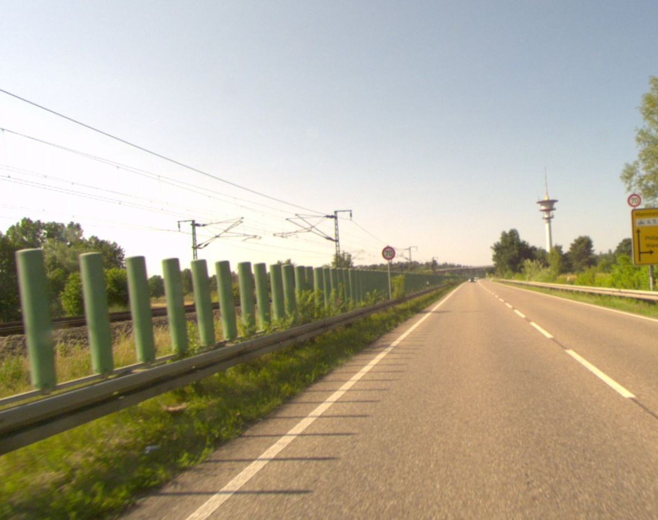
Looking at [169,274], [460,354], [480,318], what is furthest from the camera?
[480,318]

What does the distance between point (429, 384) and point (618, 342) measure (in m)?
5.55

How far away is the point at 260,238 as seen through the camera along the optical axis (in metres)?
51.0

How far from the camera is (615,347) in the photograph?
9.53 m

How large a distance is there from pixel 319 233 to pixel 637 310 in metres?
32.6

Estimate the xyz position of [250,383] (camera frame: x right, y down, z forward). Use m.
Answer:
(-1.11, 1.91, 8.29)

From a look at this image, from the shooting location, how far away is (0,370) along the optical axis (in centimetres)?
1472

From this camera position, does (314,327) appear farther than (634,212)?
No

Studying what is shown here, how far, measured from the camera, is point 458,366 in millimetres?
8892

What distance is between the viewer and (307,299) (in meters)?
11.2

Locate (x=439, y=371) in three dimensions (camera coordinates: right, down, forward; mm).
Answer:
(1929, 1950, 8505)

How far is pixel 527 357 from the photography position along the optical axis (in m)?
9.17

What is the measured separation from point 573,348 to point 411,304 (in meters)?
17.3

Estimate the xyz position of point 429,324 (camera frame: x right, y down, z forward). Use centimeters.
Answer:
(350, 223, 1705)

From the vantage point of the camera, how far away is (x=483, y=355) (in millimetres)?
9769

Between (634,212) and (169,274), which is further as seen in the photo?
(634,212)

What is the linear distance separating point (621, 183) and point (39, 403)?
2599 cm

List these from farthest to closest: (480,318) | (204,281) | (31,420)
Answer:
(480,318) > (204,281) > (31,420)

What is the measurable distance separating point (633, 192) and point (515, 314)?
10.7 m

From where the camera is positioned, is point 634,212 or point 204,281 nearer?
point 204,281

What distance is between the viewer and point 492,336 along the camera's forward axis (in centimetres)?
1272

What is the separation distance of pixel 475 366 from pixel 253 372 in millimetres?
3791

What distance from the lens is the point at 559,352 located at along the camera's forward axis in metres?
9.45
